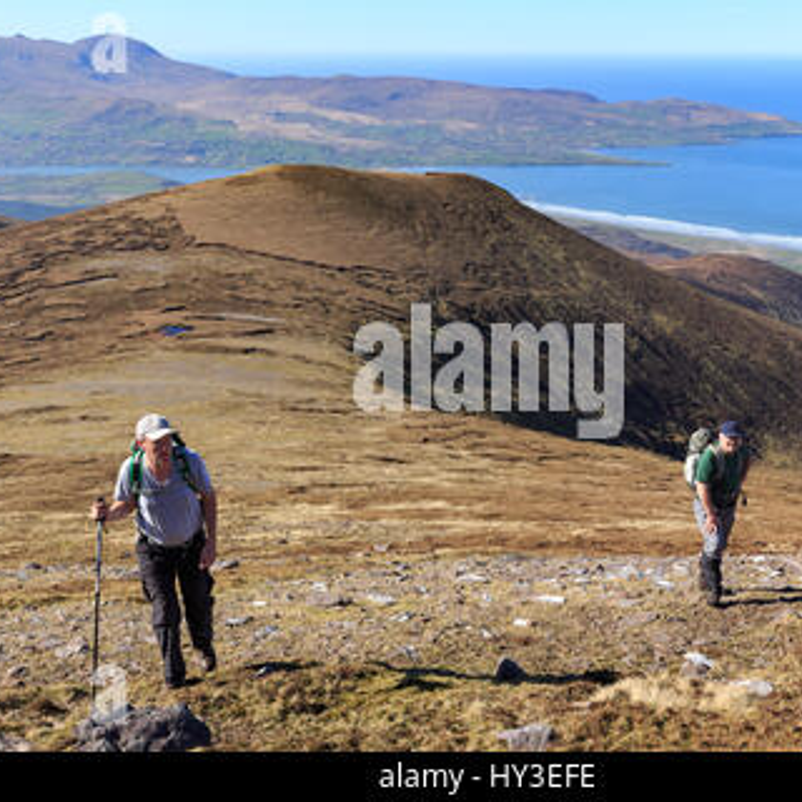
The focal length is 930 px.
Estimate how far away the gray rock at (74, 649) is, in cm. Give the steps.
Edge pixels: (54, 651), (89, 645)
Real size ≈ 33.8 cm
Apparent size = √((89 − 54)² + (651 − 645)²) = 36 px
Depth = focal length × real size ÷ apparent size = 930 × 33.8 ÷ 36 = 873.2 cm
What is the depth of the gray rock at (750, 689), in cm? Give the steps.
Edge pixels: (733, 685), (773, 688)
Real size ≈ 34.0 cm
Apparent size = √((773 − 733)² + (688 − 685)²) = 40 px
Depth = focal length × real size ÷ apparent size = 930 × 34.0 ÷ 40 = 790.5 cm
